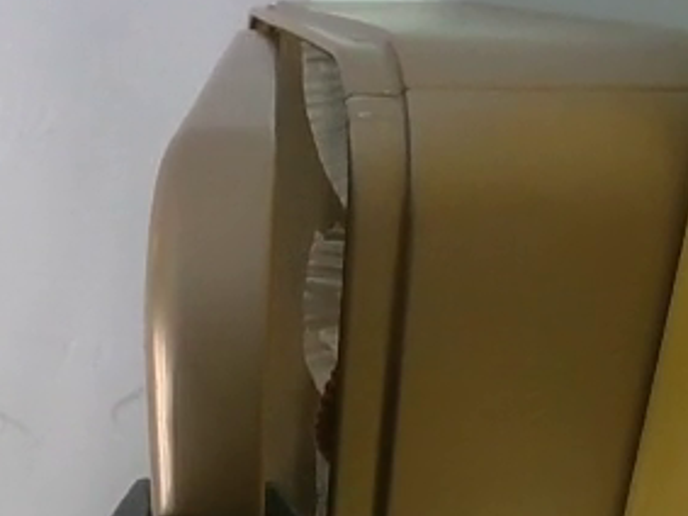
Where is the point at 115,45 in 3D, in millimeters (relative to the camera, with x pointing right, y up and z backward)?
(-144, 132, -605)

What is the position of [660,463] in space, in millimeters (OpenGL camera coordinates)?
(45, -30, -139)

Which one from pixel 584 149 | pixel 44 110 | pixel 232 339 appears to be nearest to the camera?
pixel 232 339

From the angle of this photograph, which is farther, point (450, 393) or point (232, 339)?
point (450, 393)

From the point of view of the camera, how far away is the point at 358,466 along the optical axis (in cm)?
13.4

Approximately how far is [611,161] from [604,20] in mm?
71

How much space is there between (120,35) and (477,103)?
513 mm

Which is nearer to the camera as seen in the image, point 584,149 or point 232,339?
point 232,339

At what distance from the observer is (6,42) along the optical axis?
0.594m

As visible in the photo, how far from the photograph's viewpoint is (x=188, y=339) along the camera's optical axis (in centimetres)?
9.9

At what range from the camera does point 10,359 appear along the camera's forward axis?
2.106 ft

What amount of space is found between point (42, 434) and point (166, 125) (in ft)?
0.777

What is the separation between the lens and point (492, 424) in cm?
13.7

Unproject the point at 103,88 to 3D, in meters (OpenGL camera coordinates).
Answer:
(-0.154, 0.107, -0.610)

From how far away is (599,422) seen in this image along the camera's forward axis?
14.0 cm

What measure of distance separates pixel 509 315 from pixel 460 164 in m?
0.022

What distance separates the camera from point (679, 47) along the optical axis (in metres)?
0.146

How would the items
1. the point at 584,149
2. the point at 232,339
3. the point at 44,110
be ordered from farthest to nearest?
the point at 44,110 > the point at 584,149 > the point at 232,339

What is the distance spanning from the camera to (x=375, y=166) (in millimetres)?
125

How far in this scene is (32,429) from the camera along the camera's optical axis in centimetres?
65.6

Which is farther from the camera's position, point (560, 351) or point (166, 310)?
point (560, 351)

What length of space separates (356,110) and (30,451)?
0.601 m
